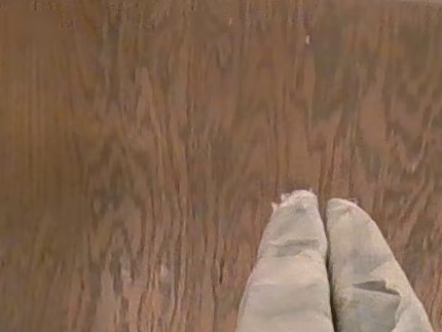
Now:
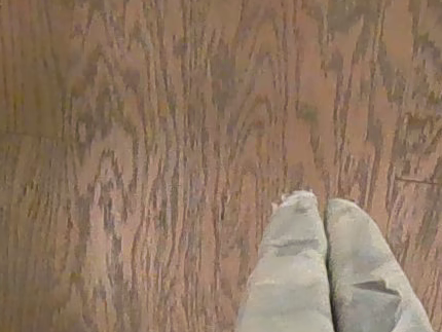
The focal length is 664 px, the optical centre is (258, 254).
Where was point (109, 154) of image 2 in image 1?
[120, 224]
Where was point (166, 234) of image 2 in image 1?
[169, 296]
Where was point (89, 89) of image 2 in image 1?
[104, 168]
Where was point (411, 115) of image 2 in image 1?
[387, 189]
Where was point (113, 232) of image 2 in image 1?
[121, 294]
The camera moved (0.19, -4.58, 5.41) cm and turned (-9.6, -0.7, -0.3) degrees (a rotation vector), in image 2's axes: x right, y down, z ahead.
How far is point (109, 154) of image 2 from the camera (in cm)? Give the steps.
In image 1: (120, 224)
Lens distortion: small
Without the rotation = (120, 224) rotated by (9.6, 0.7, 0.3) degrees = (126, 110)
Disparity in y = 110 - 154 = -44 px
Pixels from centre = 110 - 254 = -144 px
Depth = (focal length * move down - pixels from centre * move ahead) / disparity = (664 * (-4.58) - (-144) * 5.41) / (-44) = (-3041.12 - (-779.04)) / (-44) = -2262.08 / (-44) = 51.4 cm
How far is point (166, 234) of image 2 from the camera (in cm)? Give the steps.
In image 1: (169, 296)
Lens distortion: small
Without the rotation = (169, 296) rotated by (9.6, 0.7, 0.3) degrees = (177, 184)
Disparity in y = 184 - 234 = -50 px
Pixels from centre = 184 - 254 = -70 px
Depth = (focal length * move down - pixels from centre * move ahead) / disparity = (664 * (-4.58) - (-70) * 5.41) / (-50) = (-3041.12 - (-378.7)) / (-50) = -2662.42 / (-50) = 53.2 cm
